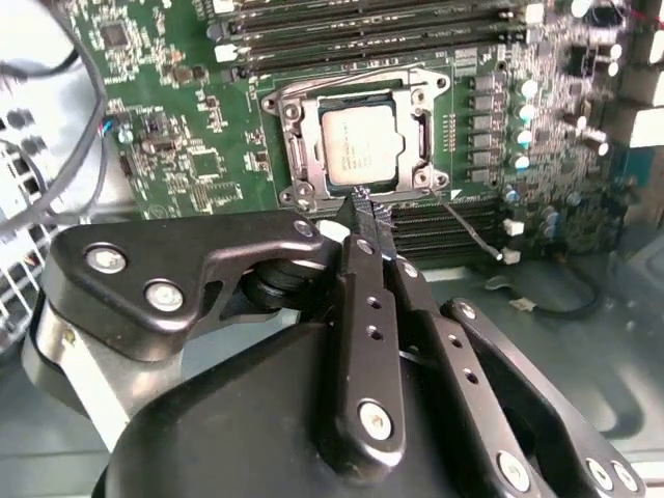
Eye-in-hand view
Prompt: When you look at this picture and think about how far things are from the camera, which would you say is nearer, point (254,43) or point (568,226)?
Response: point (254,43)

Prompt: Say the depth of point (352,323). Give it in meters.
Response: ~0.082 m

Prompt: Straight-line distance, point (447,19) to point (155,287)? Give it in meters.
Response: ~0.201 m

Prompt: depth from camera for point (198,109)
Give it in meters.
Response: ~0.231 m

